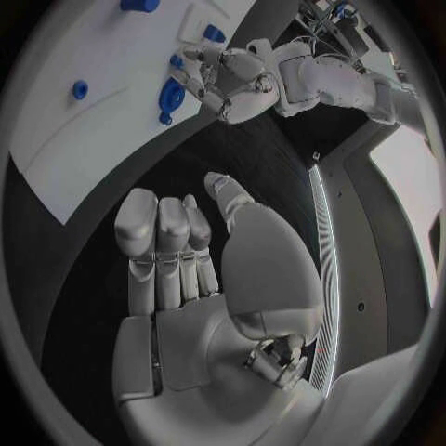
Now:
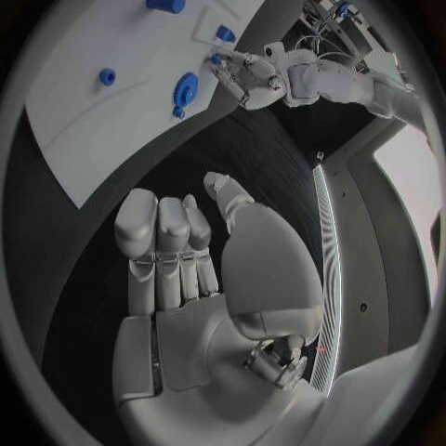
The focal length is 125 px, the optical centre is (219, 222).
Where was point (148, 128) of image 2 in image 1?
[133, 137]
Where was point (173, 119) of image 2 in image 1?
[160, 126]
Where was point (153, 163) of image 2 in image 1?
[143, 171]
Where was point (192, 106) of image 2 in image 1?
[180, 111]
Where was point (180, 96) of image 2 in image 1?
[166, 101]
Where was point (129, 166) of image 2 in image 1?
[117, 176]
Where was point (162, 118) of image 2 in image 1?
[148, 125]
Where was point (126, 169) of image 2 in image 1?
[114, 179]
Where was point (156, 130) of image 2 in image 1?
[142, 138]
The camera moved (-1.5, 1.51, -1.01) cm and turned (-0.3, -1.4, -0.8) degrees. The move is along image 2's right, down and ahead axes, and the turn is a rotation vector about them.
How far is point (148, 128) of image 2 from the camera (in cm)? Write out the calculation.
Same point in image 1: (133, 137)
Lens distortion: too large to triangulate
Depth ≈ 18.4 cm
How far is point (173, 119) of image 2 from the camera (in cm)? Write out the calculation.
Same point in image 1: (160, 126)
Lens distortion: too large to triangulate
Depth ≈ 23.5 cm
